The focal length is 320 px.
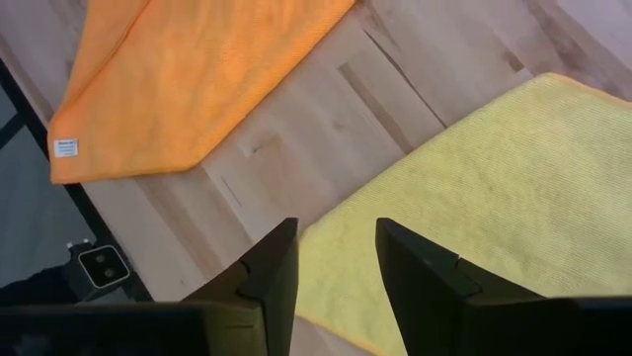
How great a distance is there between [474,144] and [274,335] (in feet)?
0.927

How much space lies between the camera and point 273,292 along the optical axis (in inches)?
2.44

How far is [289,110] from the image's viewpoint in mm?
334

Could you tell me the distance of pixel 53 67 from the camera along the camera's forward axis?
15.46 inches

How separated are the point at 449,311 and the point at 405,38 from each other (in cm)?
30.2

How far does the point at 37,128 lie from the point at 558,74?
0.575 metres

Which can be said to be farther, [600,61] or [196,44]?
[196,44]

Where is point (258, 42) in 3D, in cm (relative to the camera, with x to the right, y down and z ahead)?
(-5.9, -14.2, 33.9)

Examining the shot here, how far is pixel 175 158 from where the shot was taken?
1.174 ft

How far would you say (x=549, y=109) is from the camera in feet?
0.925

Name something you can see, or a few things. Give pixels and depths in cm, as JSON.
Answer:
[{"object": "small white tag", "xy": [65, 148], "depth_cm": 38.8}]

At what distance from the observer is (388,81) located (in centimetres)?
31.4

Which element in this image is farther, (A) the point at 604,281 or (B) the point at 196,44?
(B) the point at 196,44

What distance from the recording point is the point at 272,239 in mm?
85

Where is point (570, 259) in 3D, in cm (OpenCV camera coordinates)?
(22.5, 7.2, 27.9)

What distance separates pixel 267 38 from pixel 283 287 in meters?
0.318

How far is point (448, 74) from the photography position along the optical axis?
0.303 meters

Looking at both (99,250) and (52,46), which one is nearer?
(99,250)
